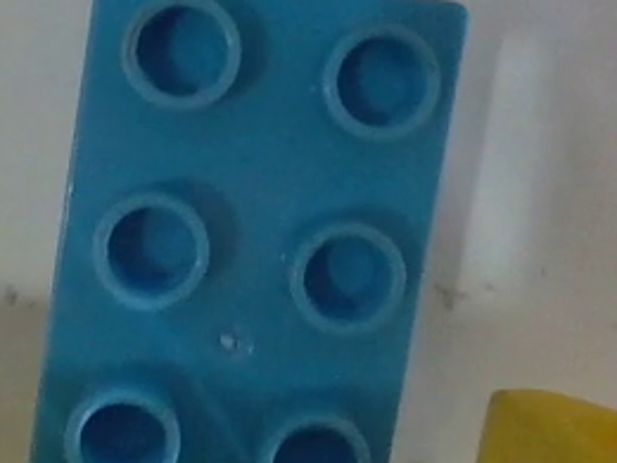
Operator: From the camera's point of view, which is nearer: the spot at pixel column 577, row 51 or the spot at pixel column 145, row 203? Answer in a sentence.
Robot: The spot at pixel column 145, row 203 is closer.
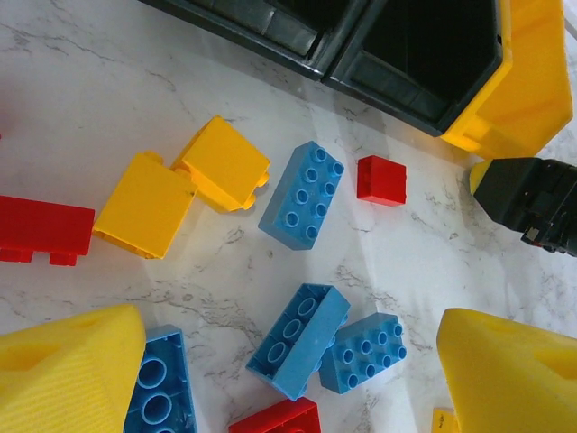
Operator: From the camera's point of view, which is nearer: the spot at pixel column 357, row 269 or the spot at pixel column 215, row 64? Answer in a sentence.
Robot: The spot at pixel column 215, row 64 is closer.
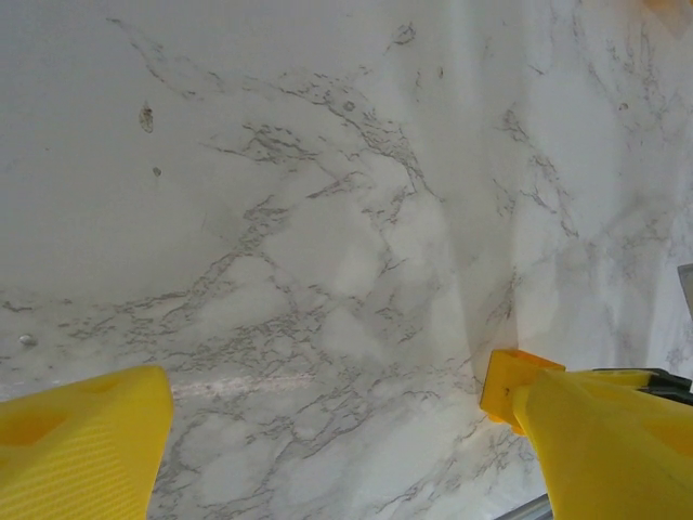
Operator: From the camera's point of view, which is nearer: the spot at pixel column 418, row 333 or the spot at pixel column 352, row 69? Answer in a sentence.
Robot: The spot at pixel column 352, row 69 is closer.
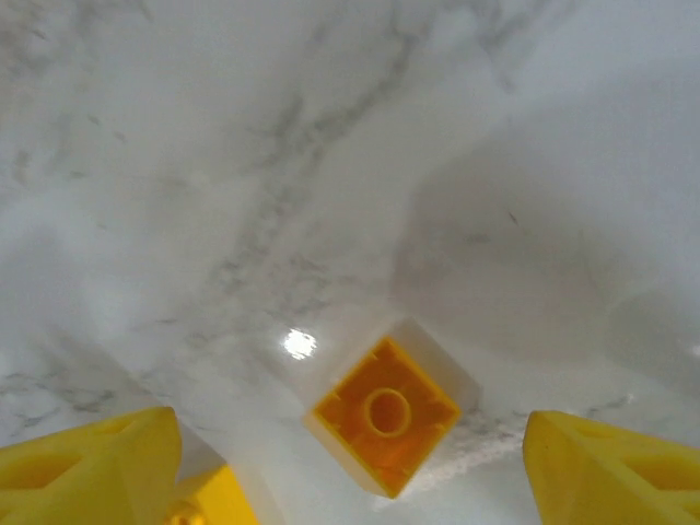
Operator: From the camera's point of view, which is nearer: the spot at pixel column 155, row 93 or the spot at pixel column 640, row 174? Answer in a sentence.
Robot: The spot at pixel column 640, row 174 is closer.
